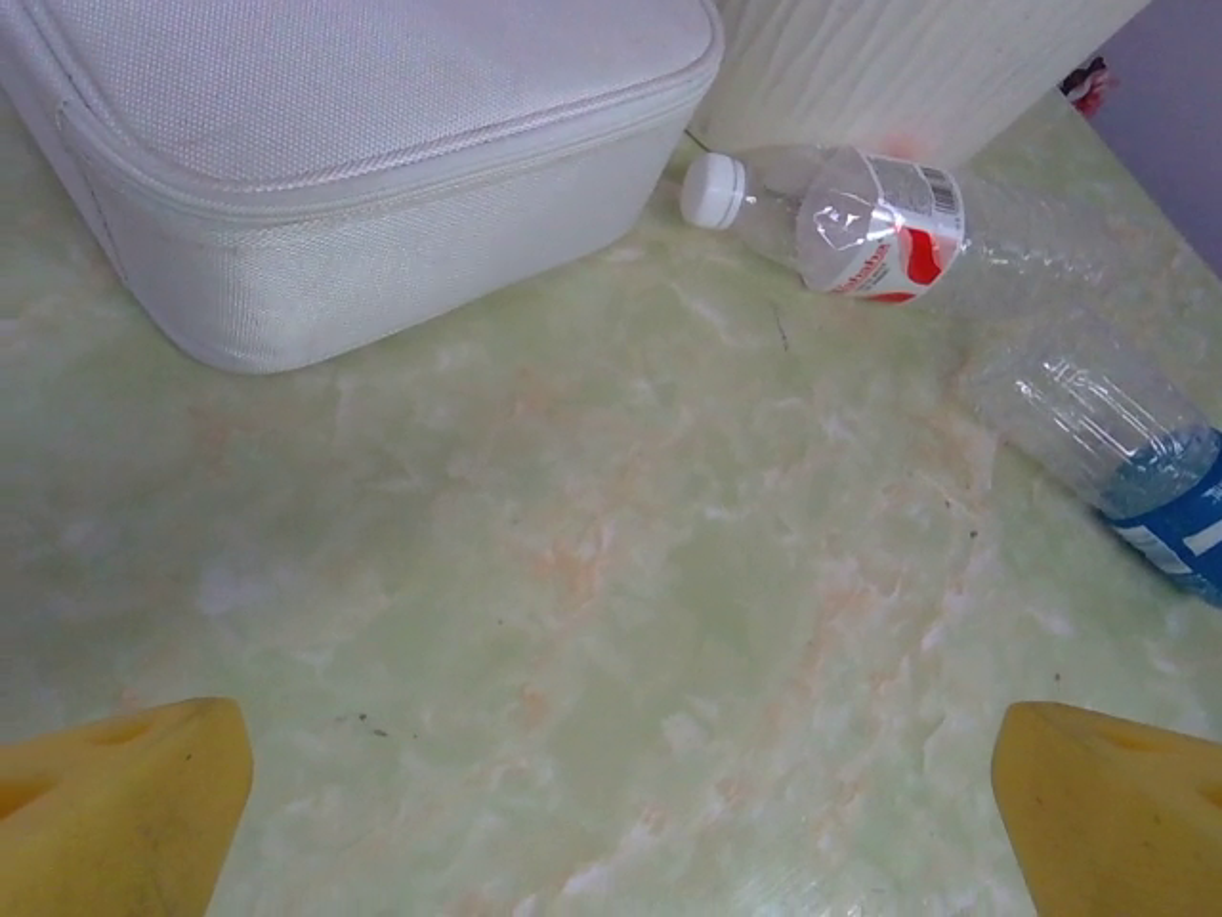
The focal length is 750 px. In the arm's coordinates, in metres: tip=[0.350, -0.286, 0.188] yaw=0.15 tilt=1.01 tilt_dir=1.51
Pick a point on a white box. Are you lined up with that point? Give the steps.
White box: pixel (302, 176)
Going straight down, the gripper lands at: (449, 772)
Gap right in the picture ≈ -0.069 m
Gap up in the picture ≈ 0.142 m
Picture right, in the arm's axes = (cos(yaw), sin(yaw)) = (cos(0.15), sin(0.15)) = (0.989, 0.149)
Picture up, in the arm's axes = (-sin(yaw), cos(yaw)) = (-0.149, 0.989)
Move = gap right × picture right + gap up × picture up = -0.069 × (0.989, 0.149) + 0.142 × (-0.149, 0.989) = (-0.089, 0.130) m
Target = tip + move = (0.350, -0.286) + (-0.089, 0.130) = (0.261, -0.156) m
Distance to move = √((-0.089)² + 0.130²) = 0.158 m
Lined up (within 0.02 m)? 0.158 ≥ 0.02, so no
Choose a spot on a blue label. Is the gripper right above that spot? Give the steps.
Blue label: pixel (1177, 535)
Going straight down, the gripper lands at: (449, 772)
Gap right in the picture ≈ 0.316 m
Gap up in the picture ≈ 0.110 m
Picture right, in the arm's axes = (cos(yaw), sin(yaw)) = (cos(0.15), sin(0.15)) = (0.989, 0.149)
Picture up, in the arm's axes = (-sin(yaw), cos(yaw)) = (-0.149, 0.989)
Move = gap right × picture right + gap up × picture up = 0.316 × (0.989, 0.149) + 0.110 × (-0.149, 0.989) = (0.296, 0.156) m
Target = tip + move = (0.350, -0.286) + (0.296, 0.156) = (0.646, -0.130) m
Distance to move = √(0.296² + 0.156²) = 0.335 m
Lined up (within 0.02 m)? 0.335 ≥ 0.02, so no
